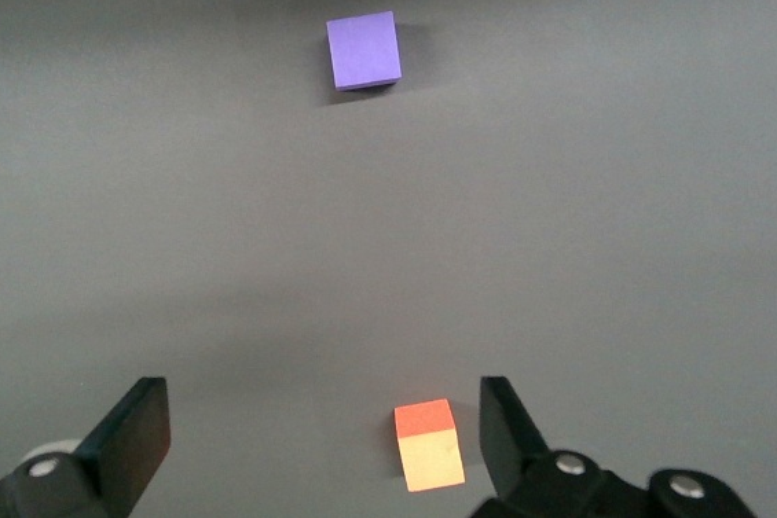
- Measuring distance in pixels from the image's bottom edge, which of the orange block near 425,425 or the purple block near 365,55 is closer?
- the orange block
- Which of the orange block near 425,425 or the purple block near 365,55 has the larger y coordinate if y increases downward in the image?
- the orange block
